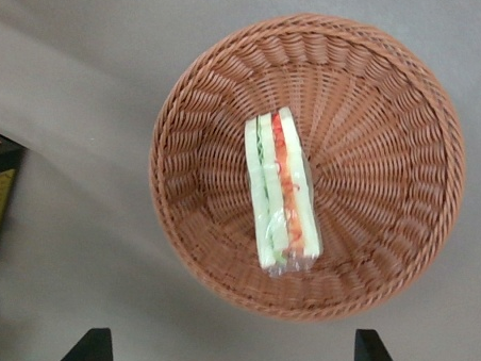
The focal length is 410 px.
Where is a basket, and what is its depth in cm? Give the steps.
Pixel: (393, 113)
Endpoints: (178, 253), (437, 81)
Apparent size = sqrt((437 - 178)**2 + (253 - 81)**2) = 311 px
Real size ~ 29.1 cm
Depth = focal length * real size / apparent size = 410 * 29.1 / 311 = 38.4 cm
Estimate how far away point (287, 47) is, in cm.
37.3
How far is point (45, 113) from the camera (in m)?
0.44
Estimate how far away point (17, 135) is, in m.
0.45
